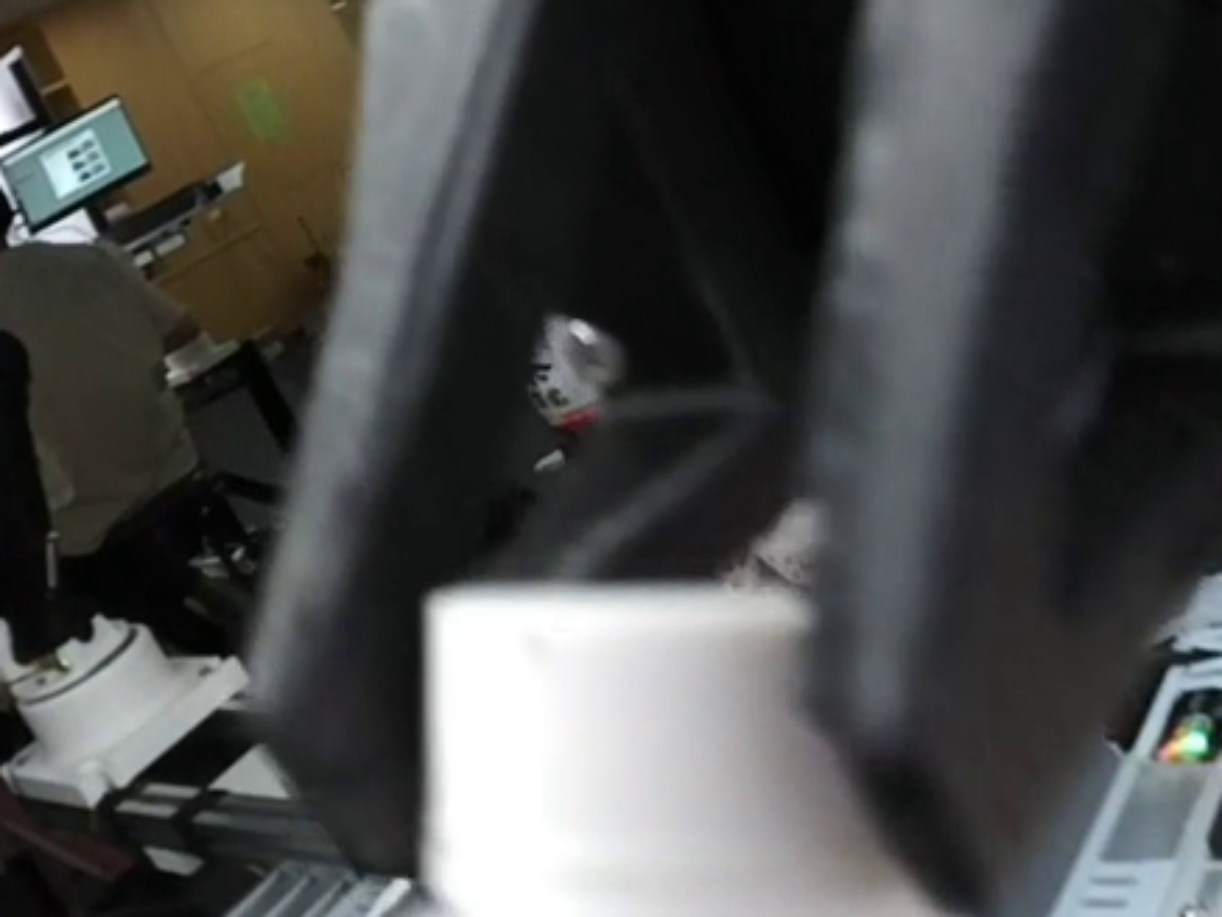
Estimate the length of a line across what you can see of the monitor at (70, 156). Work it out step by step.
Actual span: about 19.3 cm
Endpoints: (56, 130), (92, 196)
Apparent span = sqrt((92 - 56)^2 + (196 - 130)^2) = 75 px
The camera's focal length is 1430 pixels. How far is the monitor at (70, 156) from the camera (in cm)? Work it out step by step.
Depth = focal length * actual span / apparent span = 1430 * 19.3 / 75 = 368.0 cm
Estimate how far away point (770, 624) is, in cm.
6.1
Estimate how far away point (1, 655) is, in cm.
92.5
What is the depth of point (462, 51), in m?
0.098
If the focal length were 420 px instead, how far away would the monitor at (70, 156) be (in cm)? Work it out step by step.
Depth = focal length * actual span / apparent span = 420 * 19.3 / 75 = 108.1 cm
